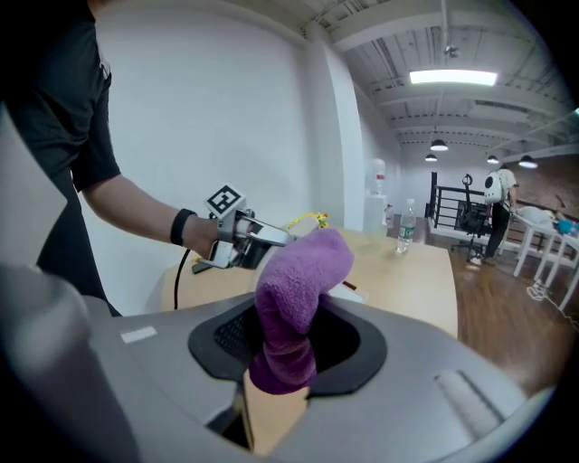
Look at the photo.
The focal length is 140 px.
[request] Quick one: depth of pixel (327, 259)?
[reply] 9.4 centimeters.
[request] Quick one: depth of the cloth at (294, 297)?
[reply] 7.4 centimeters.
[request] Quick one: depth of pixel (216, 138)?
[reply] 64.2 centimeters.
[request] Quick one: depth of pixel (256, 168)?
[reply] 84.2 centimeters.
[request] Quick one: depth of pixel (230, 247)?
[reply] 22.6 centimeters.
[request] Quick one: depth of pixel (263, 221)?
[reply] 94.0 centimeters.
